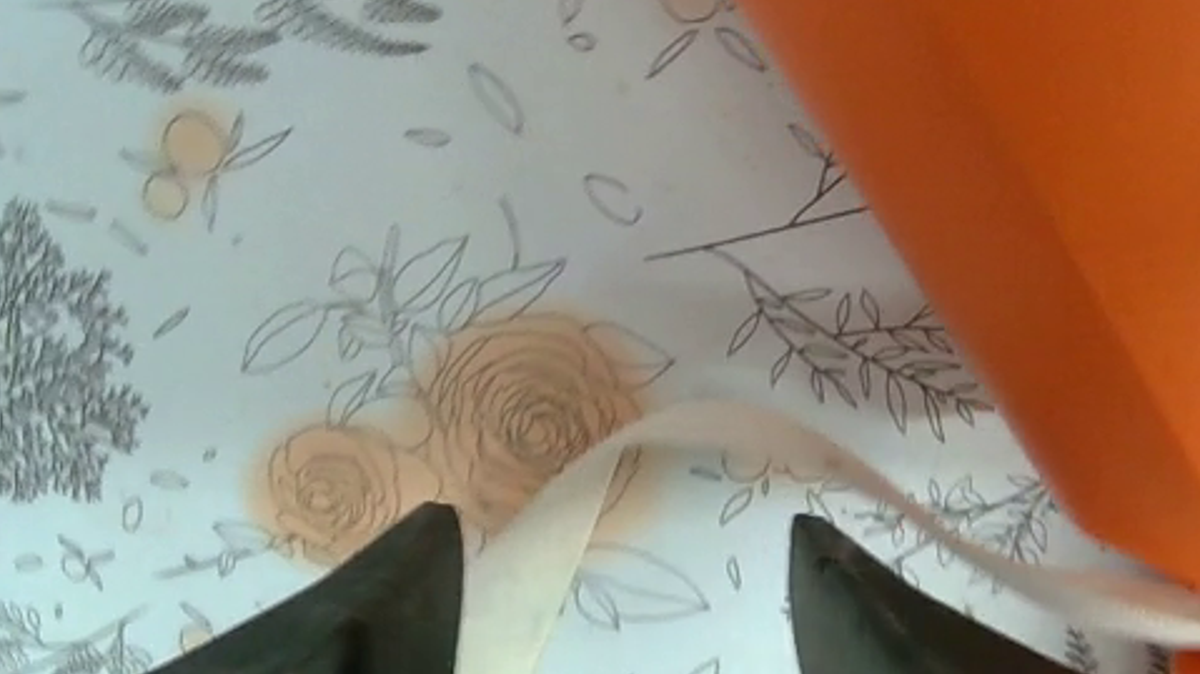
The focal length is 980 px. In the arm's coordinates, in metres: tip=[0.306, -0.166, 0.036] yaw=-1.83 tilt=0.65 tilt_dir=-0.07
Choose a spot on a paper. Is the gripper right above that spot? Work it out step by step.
Paper: pixel (1075, 129)
Where the gripper would land: (645, 476)
Error right in the picture ≈ 0.047 m
Error up in the picture ≈ 0.056 m
Picture right, in the arm's axes = (cos(yaw), sin(yaw)) = (cos(-1.83), sin(-1.83)) = (-0.256, -0.967)
Picture up, in the arm's axes = (-sin(yaw), cos(yaw)) = (0.967, -0.256)
Move = error right × picture right + error up × picture up = 0.047 × (-0.256, -0.967) + 0.056 × (0.967, -0.256) = (0.042, -0.060) m
Target = tip + move = (0.306, -0.166) + (0.042, -0.060) = (0.348, -0.226) m
Distance to move = √(0.042² + (-0.060)²) = 0.073 m
Lined up (within 0.02 m)? 0.073 ≥ 0.02, so no
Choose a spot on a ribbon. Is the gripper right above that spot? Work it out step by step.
Ribbon: pixel (512, 605)
Where the gripper would land: (645, 476)
Error right in the picture ≈ -0.026 m
Error up in the picture ≈ -0.028 m
Picture right, in the arm's axes = (cos(yaw), sin(yaw)) = (cos(-1.83), sin(-1.83)) = (-0.256, -0.967)
Picture up, in the arm's axes = (-sin(yaw), cos(yaw)) = (0.967, -0.256)
Move = error right × picture right + error up × picture up = -0.026 × (-0.256, -0.967) + (-0.028) × (0.967, -0.256) = (-0.020, 0.032) m
Target = tip + move = (0.306, -0.166) + (-0.020, 0.032) = (0.286, -0.134) m
Distance to move = √((-0.020)² + 0.032²) = 0.038 m
Lined up (within 0.02 m)? 0.038 ≥ 0.02, so no
